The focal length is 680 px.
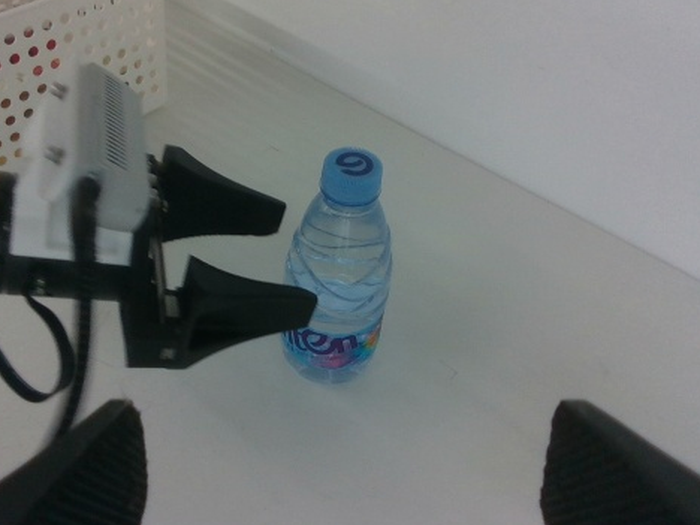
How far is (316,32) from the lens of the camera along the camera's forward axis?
26.25 inches

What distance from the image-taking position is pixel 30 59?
48.6 centimetres

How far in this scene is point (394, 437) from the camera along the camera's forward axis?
0.427 metres

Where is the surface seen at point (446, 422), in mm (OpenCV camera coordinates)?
(62, 102, 438)

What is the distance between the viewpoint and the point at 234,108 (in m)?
0.654

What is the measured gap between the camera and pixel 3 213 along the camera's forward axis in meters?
0.255

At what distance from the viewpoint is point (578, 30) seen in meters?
0.506

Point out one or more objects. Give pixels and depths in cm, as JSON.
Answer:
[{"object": "bottle", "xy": [341, 280], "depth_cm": 36.2}]

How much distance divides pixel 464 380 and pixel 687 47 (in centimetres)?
26.6

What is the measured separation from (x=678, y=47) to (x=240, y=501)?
1.335 feet

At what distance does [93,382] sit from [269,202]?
0.581 ft

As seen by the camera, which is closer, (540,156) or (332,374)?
(332,374)

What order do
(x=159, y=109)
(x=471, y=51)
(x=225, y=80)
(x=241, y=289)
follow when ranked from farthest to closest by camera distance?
(x=225, y=80) > (x=159, y=109) > (x=471, y=51) > (x=241, y=289)

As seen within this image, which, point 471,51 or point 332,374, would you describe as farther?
point 471,51

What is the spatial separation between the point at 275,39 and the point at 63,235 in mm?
522

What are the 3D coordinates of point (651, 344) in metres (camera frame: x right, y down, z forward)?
(0.215, 0.059, 0.498)

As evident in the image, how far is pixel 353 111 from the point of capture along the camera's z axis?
66.9 centimetres

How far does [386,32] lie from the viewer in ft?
2.011
